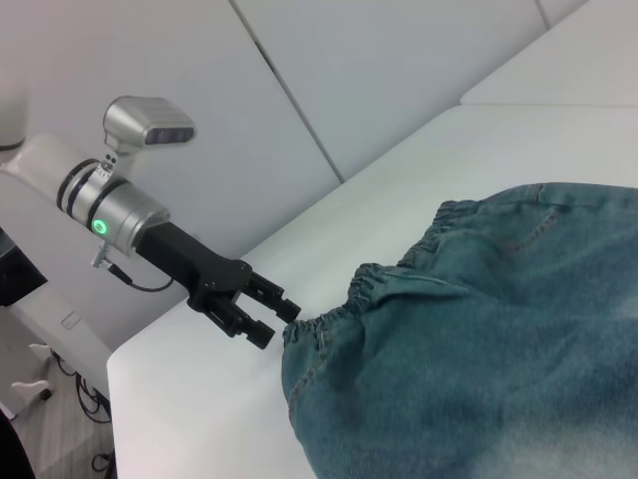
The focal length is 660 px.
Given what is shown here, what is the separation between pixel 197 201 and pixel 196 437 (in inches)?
15.11

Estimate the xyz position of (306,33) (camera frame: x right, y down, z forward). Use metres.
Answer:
(-0.017, -0.280, 0.905)

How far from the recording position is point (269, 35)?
88.6cm

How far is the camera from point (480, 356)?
0.488 metres

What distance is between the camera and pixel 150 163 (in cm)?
88.2

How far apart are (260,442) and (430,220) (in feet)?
1.014

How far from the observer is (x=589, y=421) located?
0.392 m

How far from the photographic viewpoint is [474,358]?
1.606 feet

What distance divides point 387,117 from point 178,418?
1.768 feet

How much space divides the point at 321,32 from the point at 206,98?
0.602ft

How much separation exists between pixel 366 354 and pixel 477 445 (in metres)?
0.159

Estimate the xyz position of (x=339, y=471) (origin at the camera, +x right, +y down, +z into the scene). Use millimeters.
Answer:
(14, 163, 468)

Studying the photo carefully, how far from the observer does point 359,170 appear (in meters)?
1.000

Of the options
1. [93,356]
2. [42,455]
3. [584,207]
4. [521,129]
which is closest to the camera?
[584,207]

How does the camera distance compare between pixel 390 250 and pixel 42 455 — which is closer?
pixel 390 250

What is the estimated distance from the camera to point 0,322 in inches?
112.52

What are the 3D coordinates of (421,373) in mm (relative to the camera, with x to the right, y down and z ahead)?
(79, 103, 510)

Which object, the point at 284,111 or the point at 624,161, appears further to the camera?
the point at 284,111

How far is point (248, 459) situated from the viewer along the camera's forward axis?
55.1 cm

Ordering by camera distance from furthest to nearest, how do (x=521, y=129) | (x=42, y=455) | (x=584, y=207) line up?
(x=42, y=455), (x=521, y=129), (x=584, y=207)

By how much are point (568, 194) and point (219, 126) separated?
1.578 feet

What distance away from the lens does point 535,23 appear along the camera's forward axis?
1.030 m

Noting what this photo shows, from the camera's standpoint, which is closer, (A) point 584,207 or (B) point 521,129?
(A) point 584,207
